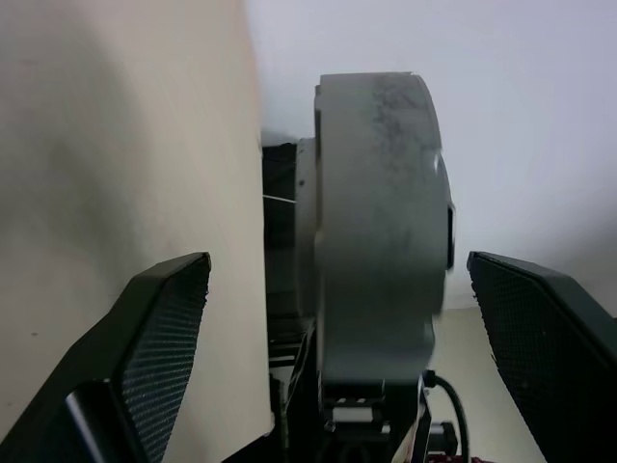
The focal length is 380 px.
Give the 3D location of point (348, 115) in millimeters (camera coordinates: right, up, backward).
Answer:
(10, 28, -91)

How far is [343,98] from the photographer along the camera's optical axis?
95 millimetres

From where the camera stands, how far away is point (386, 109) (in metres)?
0.092

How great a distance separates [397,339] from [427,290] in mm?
14

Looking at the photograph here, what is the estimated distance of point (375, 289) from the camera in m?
0.084

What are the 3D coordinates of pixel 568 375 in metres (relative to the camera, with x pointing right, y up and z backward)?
(0.045, -0.025, -0.064)

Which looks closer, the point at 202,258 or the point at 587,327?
the point at 587,327

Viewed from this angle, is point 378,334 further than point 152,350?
Yes

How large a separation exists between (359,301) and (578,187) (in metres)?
1.175

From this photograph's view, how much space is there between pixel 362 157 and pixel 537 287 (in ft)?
0.145

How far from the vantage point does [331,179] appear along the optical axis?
0.280 feet

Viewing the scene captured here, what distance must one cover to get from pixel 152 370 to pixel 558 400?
7.3 centimetres

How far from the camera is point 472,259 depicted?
9.6 cm

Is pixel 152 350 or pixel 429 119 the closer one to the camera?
pixel 152 350

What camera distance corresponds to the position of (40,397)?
5.5cm

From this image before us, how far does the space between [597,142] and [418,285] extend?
108.3 cm

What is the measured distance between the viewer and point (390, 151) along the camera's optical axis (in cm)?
8.7

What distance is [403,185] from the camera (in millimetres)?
85

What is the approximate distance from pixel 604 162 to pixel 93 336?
120.0 cm

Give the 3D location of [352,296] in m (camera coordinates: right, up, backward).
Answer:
(0.010, -0.014, -0.085)

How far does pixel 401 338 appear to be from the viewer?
0.089 metres
